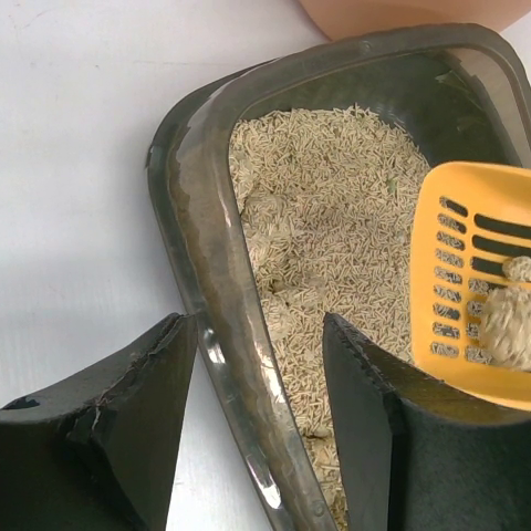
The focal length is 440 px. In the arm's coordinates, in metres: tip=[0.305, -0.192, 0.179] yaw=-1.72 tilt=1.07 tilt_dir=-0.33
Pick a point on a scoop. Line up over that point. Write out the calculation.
Scoop: at (505, 278)
Where the gripper would land: (206, 328)
Offset right in the picture ≈ 0.124 m
Offset up in the picture ≈ 0.023 m
Picture right, in the arm's axes = (cos(yaw), sin(yaw)) = (cos(-1.72), sin(-1.72)) = (-0.149, -0.989)
Picture up, in the arm's axes = (-sin(yaw), cos(yaw)) = (0.989, -0.149)
Move = offset right × picture right + offset up × picture up = 0.124 × (-0.149, -0.989) + 0.023 × (0.989, -0.149) = (0.004, -0.126) m
Goal = tip + move = (0.305, -0.192) + (0.004, -0.126) = (0.309, -0.318) m
Distance to move = √(0.004² + (-0.126)²) = 0.126 m
Already lined up (within 0.02 m)? 0.126 ≥ 0.02, so no
